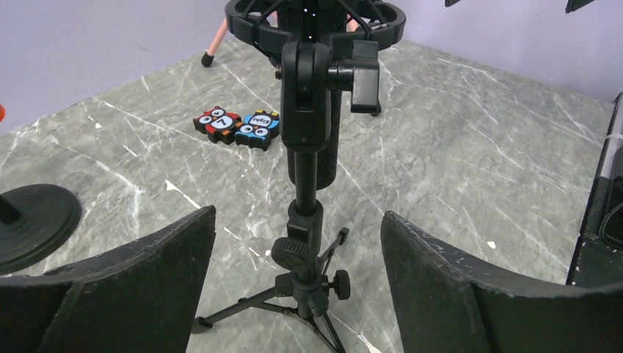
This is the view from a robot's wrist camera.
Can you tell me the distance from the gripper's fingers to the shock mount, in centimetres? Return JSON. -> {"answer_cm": 7.1}
